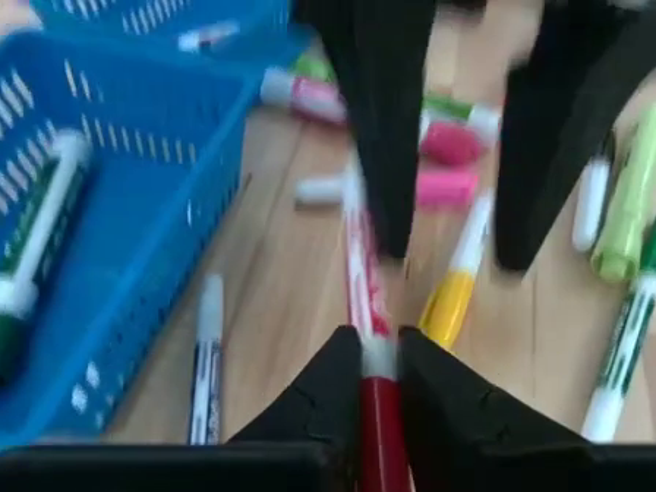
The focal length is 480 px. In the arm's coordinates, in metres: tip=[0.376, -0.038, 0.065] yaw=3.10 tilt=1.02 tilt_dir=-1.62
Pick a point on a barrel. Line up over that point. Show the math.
Barrel: at (368, 293)
Where the gripper would land: (365, 447)
Error right in the picture ≈ -0.003 m
Error up in the picture ≈ 0.012 m
Picture right, in the arm's axes = (cos(yaw), sin(yaw)) = (cos(3.10), sin(3.10)) = (-0.999, 0.042)
Picture up, in the arm's axes = (-sin(yaw), cos(yaw)) = (-0.042, -0.999)
Move = error right × picture right + error up × picture up = -0.003 × (-0.999, 0.042) + 0.012 × (-0.042, -0.999) = (0.002, -0.012) m
Target = tip + move = (0.376, -0.038) + (0.002, -0.012) = (0.378, -0.050) m
Distance to move = √(0.002² + (-0.012)²) = 0.012 m
Lined up to begin with (within 0.02 m)? 0.012 < 0.02, so yes
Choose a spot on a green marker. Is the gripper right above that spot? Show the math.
Green marker: at (19, 264)
Where the gripper would land: (365, 447)
Error right in the picture ≈ -0.131 m
Error up in the picture ≈ 0.059 m
Picture right, in the arm's axes = (cos(yaw), sin(yaw)) = (cos(3.10), sin(3.10)) = (-0.999, 0.042)
Picture up, in the arm's axes = (-sin(yaw), cos(yaw)) = (-0.042, -0.999)
Move = error right × picture right + error up × picture up = -0.131 × (-0.999, 0.042) + 0.059 × (-0.042, -0.999) = (0.128, -0.064) m
Target = tip + move = (0.376, -0.038) + (0.128, -0.064) = (0.504, -0.102) m
Distance to move = √(0.128² + (-0.064)²) = 0.143 m
Lined up (within 0.02 m)? 0.143 ≥ 0.02, so no
